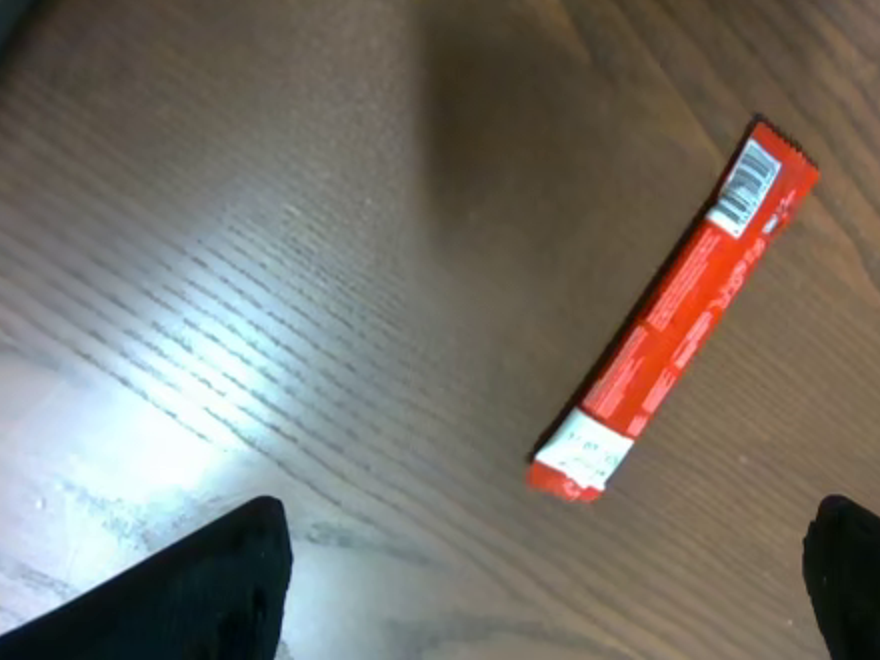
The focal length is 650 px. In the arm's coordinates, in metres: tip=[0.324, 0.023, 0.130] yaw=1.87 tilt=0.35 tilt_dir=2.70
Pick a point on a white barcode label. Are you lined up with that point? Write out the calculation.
White barcode label: at (755, 173)
Spot straight below the gripper: (441, 318)
Error right in the image: about 0.112 m
Error up in the image: about 0.050 m
Image right, in the arm's axes = (cos(yaw), sin(yaw)) = (cos(1.87), sin(1.87)) = (-0.295, 0.956)
Image up, in the arm's axes = (-sin(yaw), cos(yaw)) = (-0.956, -0.295)
Move = error right * image right + error up * image up = 0.112 * (-0.295, 0.956) + 0.050 * (-0.956, -0.295) = (-0.081, 0.092) m
New position = tip + move = (0.324, 0.023) + (-0.081, 0.092) = (0.243, 0.115) m
Length of the move = sqrt((-0.081)^2 + 0.092^2) = 0.123 m
Lined up (within 0.02 m)? 0.123 >= 0.02, so no
